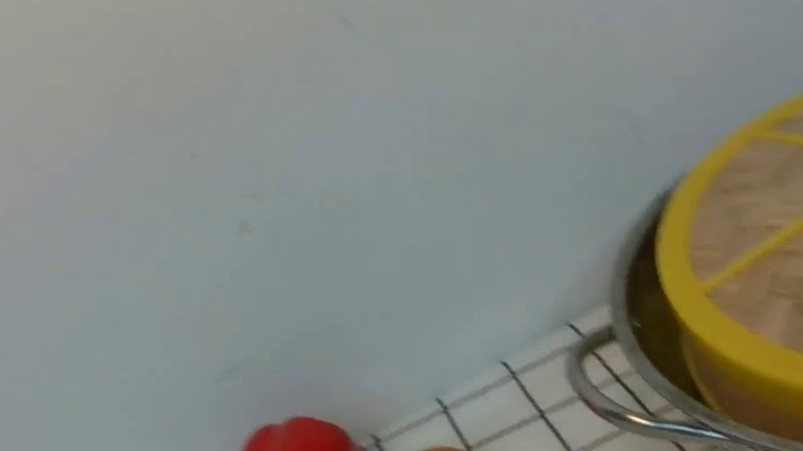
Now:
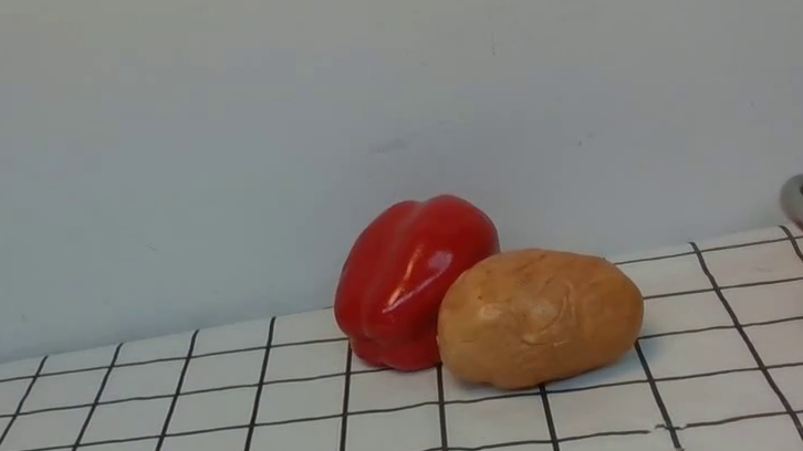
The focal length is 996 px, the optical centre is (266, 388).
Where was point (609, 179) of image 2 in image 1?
[429, 343]
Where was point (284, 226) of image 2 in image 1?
out of view
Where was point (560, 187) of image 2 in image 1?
[391, 364]
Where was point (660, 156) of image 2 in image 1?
[464, 312]
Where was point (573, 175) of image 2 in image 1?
[398, 351]
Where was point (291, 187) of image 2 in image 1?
[163, 448]
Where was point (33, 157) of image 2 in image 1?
out of view
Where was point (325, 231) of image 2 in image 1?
out of view
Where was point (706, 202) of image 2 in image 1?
[514, 331]
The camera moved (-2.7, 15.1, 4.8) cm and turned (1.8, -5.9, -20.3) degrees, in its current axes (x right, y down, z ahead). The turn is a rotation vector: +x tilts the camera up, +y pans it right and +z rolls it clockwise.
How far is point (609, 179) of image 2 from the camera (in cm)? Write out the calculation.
Match in image 1: (429, 343)
Lens distortion: small
Corrected for the turn = (429, 343) rotated by (-1.8, 5.9, 20.3) degrees = (534, 452)
Disparity in y = 452 − 179 = 273 px
Pixels from centre = 452 − 388 = 64 px
Depth = (focal length × move down − pixels from centre × move ahead) ÷ disparity = (996 × 15.1 − 64 × 4.8) ÷ 273 = (15039.6 − 307.2) ÷ 273 = 14732.4 ÷ 273 = 54.0 cm
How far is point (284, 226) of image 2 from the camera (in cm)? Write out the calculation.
Match in image 1: out of view, so can't triangulate
Depth ≈ 55.8 cm
